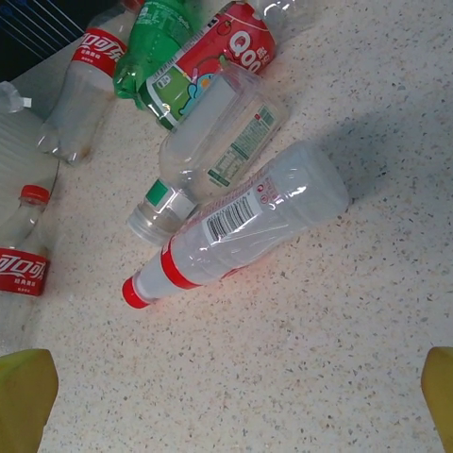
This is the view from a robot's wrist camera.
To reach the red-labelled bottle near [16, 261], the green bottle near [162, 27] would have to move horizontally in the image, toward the left.
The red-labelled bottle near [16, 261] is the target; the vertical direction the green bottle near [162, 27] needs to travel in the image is down.
